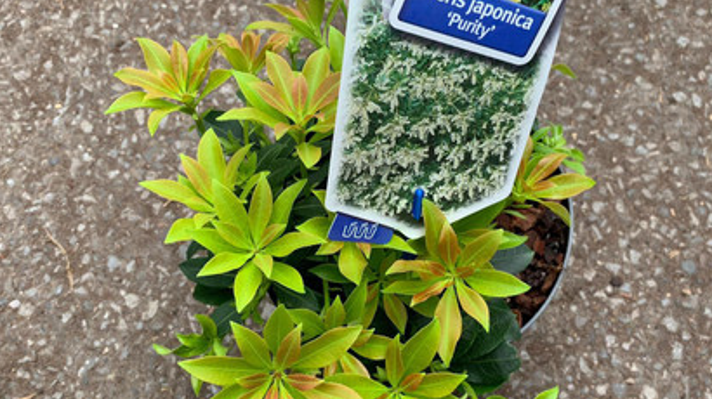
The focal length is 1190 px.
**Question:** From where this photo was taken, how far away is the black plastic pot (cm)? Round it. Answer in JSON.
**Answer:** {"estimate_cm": 65}

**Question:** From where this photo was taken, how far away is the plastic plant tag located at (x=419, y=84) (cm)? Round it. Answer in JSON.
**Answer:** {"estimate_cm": 46}

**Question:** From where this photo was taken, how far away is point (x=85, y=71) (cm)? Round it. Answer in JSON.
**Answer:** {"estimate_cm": 80}

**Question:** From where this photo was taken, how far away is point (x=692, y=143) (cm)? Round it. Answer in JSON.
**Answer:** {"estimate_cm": 79}

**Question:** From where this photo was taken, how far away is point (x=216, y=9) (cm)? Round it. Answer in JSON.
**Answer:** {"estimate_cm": 82}

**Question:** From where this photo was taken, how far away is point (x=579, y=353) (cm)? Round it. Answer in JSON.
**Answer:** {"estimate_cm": 71}

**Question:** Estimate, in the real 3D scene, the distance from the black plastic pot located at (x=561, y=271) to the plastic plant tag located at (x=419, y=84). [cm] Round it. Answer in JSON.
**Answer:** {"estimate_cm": 22}

